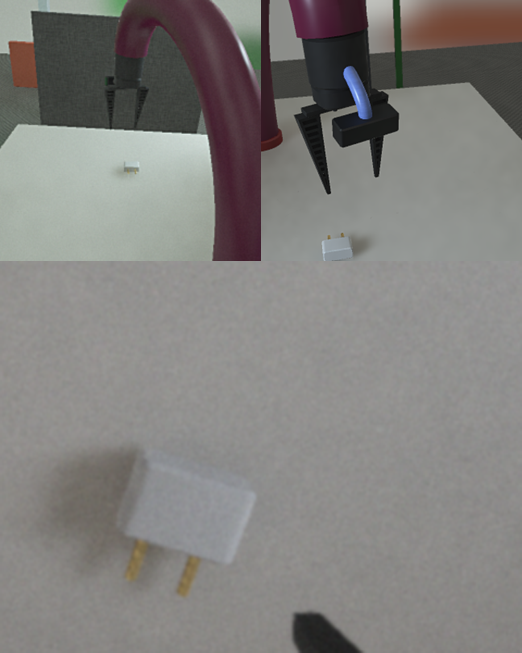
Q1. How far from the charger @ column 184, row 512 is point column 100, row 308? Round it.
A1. 0.07 m.

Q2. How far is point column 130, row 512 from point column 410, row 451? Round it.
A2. 0.10 m.

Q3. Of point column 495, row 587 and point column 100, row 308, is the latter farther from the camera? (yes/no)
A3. No.

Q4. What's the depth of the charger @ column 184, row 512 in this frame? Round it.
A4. 0.21 m.

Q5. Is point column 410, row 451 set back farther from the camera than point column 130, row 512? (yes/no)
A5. Yes.

